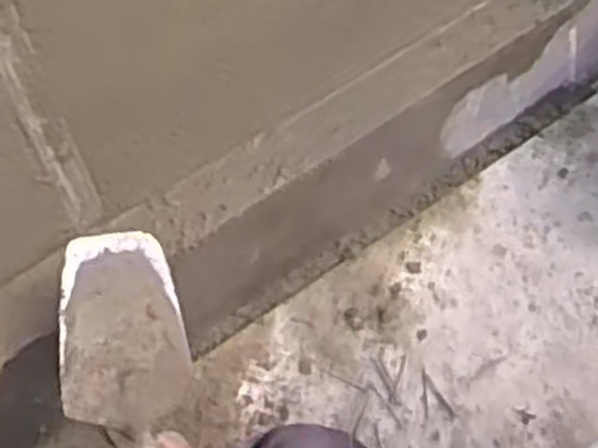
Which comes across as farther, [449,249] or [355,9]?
[449,249]

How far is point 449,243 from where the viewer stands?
0.936 metres

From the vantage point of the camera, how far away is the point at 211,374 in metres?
0.896

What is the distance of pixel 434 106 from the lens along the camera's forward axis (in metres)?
0.833

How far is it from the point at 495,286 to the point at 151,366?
389mm

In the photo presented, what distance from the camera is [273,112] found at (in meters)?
0.797

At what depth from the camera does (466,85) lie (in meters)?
0.841

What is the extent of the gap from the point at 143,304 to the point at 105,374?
56 mm

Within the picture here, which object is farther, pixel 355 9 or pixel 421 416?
pixel 421 416

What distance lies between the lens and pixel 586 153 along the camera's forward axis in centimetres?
95.0

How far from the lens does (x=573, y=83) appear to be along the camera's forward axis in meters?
0.970

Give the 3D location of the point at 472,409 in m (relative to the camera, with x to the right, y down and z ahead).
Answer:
(0.162, 0.172, 0.894)

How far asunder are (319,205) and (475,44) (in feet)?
0.634

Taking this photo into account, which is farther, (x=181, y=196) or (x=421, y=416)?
(x=421, y=416)

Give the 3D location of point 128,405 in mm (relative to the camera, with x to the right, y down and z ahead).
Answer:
(-117, 124, 655)

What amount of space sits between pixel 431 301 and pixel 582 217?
17.2cm

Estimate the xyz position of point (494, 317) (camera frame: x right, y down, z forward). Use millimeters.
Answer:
(185, 90, 916)

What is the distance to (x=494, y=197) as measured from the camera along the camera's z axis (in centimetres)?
95.2

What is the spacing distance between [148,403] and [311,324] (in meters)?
0.278

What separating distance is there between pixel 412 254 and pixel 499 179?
4.73 inches

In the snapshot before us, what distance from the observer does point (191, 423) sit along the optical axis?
2.880 feet
